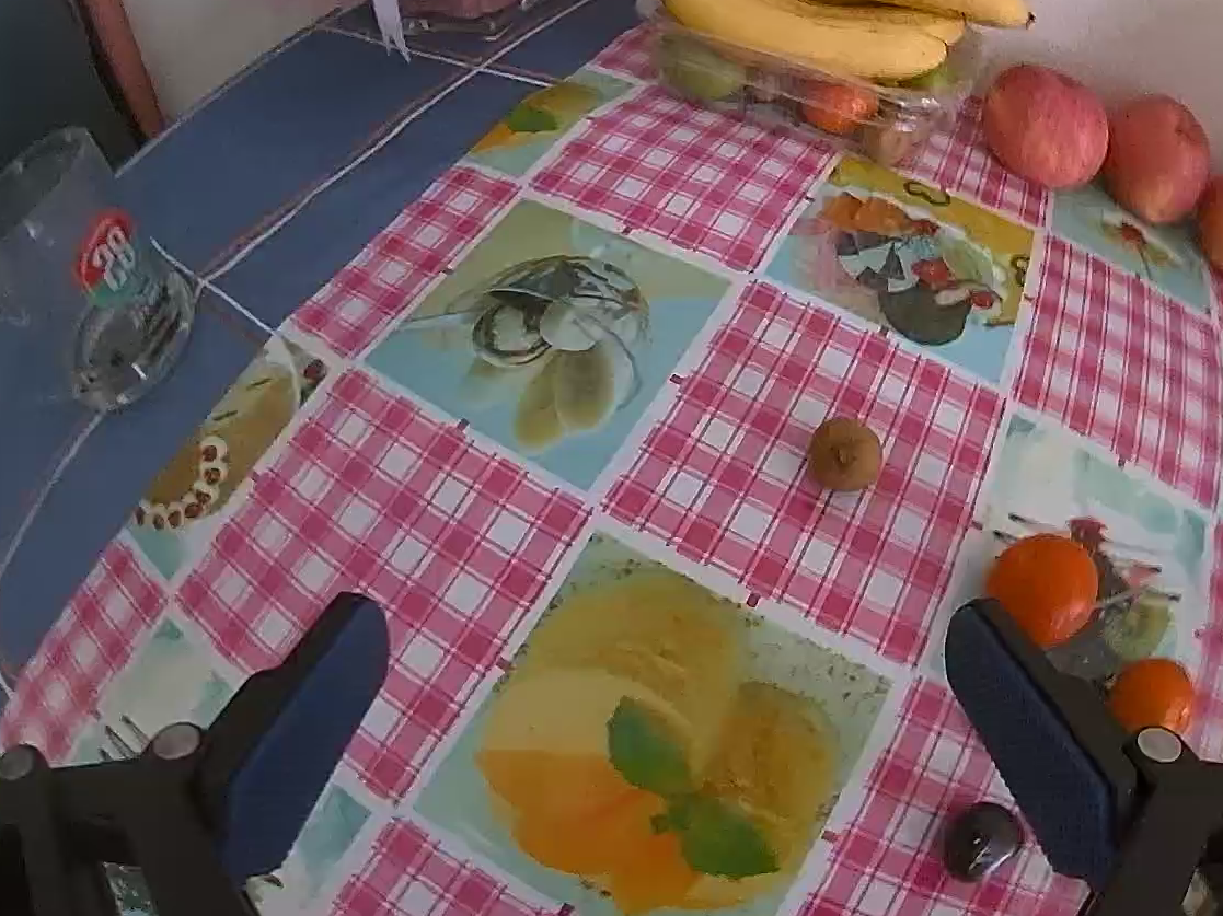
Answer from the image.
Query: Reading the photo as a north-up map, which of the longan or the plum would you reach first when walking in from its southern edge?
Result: The plum.
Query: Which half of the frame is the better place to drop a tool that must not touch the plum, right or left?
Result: Left.
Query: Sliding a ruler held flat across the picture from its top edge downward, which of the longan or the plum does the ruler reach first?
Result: The longan.
